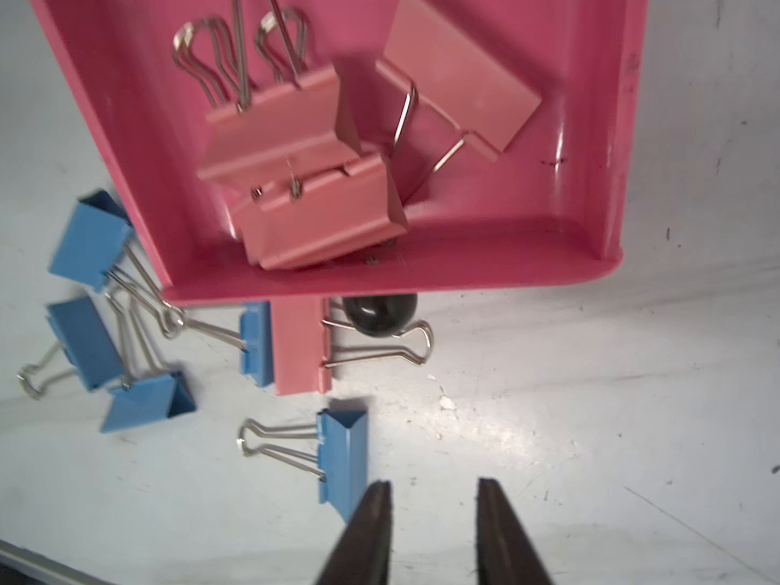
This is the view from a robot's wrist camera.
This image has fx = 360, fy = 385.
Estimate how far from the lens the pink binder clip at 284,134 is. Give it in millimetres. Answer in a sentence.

Seen from the camera, the pink binder clip at 284,134 lies at a depth of 124 mm.

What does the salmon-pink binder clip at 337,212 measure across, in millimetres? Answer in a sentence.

Measured across, the salmon-pink binder clip at 337,212 comes to 30 mm.

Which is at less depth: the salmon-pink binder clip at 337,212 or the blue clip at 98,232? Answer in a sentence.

Between the salmon-pink binder clip at 337,212 and the blue clip at 98,232, the one more in the foreground is the salmon-pink binder clip.

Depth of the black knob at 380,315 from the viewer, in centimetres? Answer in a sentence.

The black knob at 380,315 has a depth from the camera of 15 cm.

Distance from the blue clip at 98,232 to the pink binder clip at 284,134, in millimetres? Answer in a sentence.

The vector from the pink binder clip at 284,134 to the blue clip at 98,232 has a length of 151 mm.

